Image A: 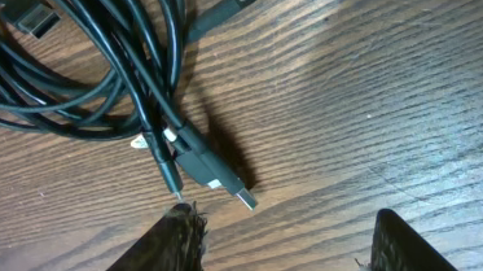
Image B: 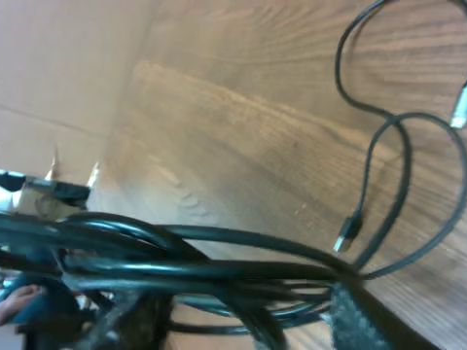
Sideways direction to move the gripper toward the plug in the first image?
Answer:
Left
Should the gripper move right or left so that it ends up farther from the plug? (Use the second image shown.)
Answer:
Left
